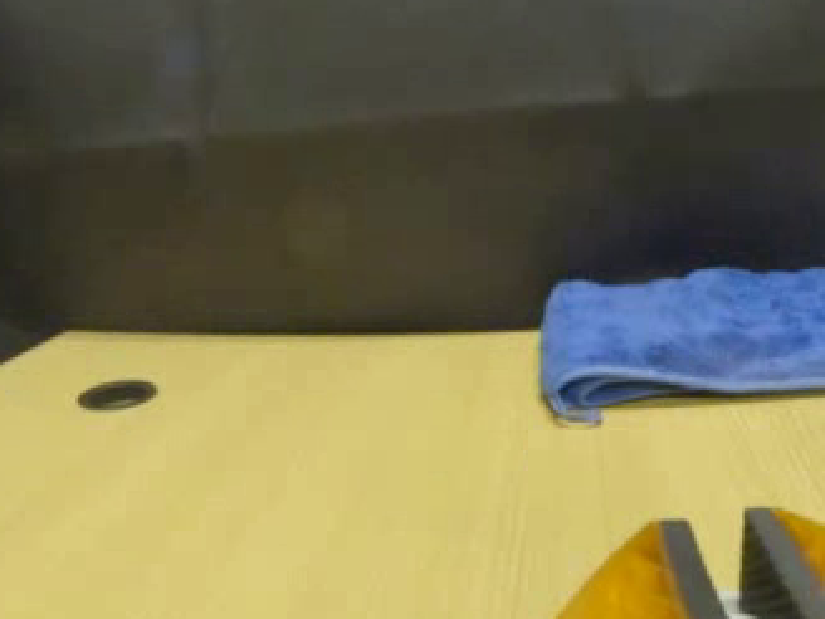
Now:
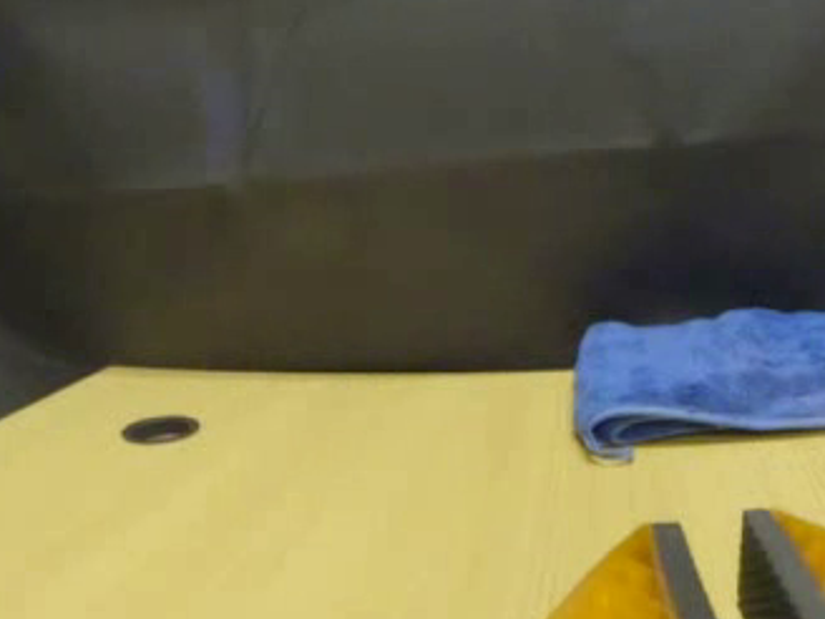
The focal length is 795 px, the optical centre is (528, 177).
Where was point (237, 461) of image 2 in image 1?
[197, 428]
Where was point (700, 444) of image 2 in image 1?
[670, 406]
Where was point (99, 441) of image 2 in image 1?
[56, 409]
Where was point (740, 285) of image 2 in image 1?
[708, 243]
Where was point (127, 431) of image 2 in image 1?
[84, 398]
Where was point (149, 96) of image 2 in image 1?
[106, 53]
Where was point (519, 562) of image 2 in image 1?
[488, 528]
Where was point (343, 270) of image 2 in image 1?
[303, 229]
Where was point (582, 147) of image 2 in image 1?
[548, 102]
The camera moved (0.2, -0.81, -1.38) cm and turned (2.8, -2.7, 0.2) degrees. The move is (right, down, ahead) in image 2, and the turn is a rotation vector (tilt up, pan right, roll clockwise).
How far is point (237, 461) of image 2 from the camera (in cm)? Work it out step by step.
Match in image 1: (197, 428)
Lens distortion: too large to triangulate
Depth by eye ≈ 45.9 cm
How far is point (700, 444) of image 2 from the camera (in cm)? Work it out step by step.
Match in image 1: (670, 406)
Lens distortion: too large to triangulate
Depth by eye ≈ 45.5 cm
